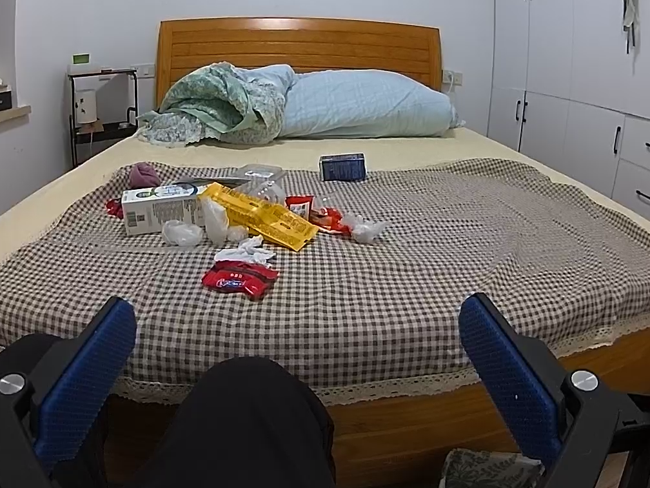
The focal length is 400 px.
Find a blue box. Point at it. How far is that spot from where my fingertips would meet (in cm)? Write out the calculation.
Where the fingertips would meet: at (301, 295), depth ~ 12.9 cm
Blue box: at (342, 166), depth ~ 112.3 cm
Forward = object depth - fingertip depth = 112.3 - 12.9 = 99.4 cm
Right of the fingertips ~ 12.6 cm
Down from the fingertips ~ -9.2 cm
Straight-line distance = sqrt(forward**2 + right**2 + down**2) = sqrt(99.4**2 + 12.6**2 + (-9.2)**2) = 100.6 cm
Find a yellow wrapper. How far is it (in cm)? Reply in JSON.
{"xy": [265, 219], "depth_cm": 71.0}
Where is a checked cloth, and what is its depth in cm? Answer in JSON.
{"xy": [429, 274], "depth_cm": 61.3}
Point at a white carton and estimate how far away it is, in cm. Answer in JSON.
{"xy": [165, 210], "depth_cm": 73.2}
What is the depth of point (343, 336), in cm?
48.0
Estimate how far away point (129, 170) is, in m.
0.96
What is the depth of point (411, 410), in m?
0.51
